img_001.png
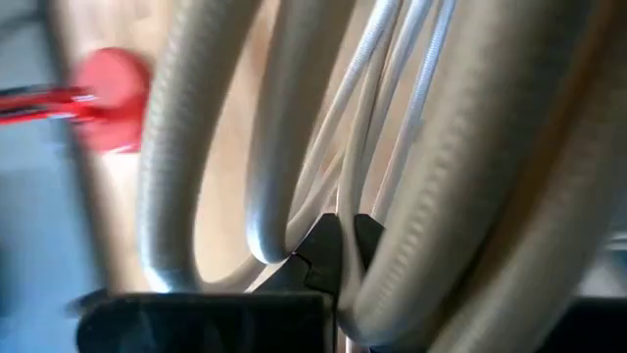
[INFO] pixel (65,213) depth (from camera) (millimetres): 530
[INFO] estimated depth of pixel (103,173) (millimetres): 493
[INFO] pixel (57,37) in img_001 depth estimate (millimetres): 504
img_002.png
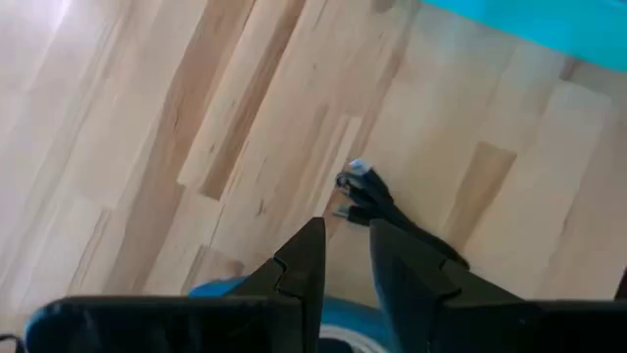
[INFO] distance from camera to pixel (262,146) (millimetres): 287
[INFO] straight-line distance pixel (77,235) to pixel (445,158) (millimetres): 343
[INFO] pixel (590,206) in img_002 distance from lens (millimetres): 260
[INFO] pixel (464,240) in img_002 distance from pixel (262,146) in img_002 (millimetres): 192
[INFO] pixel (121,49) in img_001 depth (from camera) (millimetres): 435
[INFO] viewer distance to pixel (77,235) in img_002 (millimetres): 294
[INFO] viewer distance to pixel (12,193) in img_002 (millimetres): 302
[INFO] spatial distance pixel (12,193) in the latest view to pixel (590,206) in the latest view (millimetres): 521
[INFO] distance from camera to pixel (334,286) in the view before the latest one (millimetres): 63
